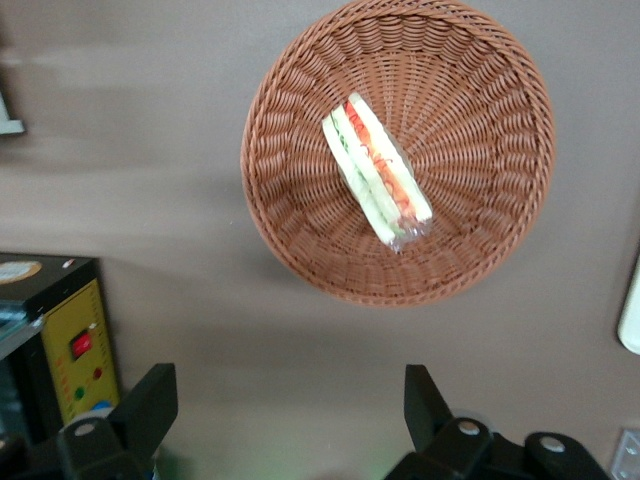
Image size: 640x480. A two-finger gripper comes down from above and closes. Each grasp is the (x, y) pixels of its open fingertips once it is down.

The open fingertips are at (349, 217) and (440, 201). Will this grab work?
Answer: Yes

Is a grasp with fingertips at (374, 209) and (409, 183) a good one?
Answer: No

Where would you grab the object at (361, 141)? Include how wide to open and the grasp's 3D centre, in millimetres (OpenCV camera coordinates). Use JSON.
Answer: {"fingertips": [[352, 226], [432, 164]], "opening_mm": 85, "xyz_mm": [59, -42, 332]}

